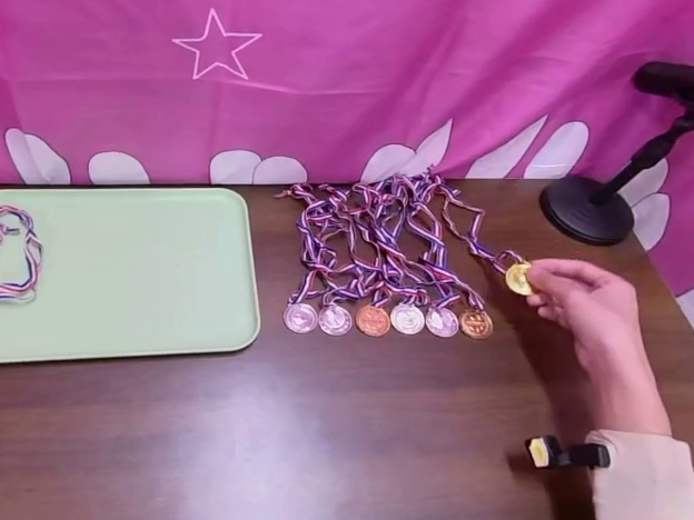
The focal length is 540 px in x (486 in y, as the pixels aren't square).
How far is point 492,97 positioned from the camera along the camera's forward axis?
2.083 ft

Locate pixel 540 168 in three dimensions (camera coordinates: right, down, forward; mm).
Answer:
(256, -139, 775)

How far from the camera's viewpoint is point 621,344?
513 millimetres

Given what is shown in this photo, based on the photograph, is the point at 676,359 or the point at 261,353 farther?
the point at 676,359

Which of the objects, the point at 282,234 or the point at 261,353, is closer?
the point at 261,353

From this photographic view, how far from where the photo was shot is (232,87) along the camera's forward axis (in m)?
0.489

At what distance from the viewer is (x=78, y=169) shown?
1.860 ft

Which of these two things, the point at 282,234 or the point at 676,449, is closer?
the point at 676,449

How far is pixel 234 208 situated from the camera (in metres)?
0.618

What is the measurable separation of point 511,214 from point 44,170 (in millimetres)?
592

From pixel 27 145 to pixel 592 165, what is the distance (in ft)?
2.321

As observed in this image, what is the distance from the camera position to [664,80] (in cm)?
62.5

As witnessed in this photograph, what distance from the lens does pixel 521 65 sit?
585 mm

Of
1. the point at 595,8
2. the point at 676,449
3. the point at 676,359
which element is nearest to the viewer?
the point at 676,449

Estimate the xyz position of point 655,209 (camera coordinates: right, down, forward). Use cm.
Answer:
(37.1, -7.2, 73.2)

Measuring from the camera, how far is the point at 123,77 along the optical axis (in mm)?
457

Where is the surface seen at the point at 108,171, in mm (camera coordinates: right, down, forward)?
(-274, -113, 586)

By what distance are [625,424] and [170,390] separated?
0.388 meters

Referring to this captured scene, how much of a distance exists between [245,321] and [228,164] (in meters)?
0.203

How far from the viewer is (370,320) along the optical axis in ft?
1.956

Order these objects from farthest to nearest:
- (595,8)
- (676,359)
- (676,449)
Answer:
(676,359) → (595,8) → (676,449)

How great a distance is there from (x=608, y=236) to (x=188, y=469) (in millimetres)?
586

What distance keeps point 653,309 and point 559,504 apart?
29.4cm
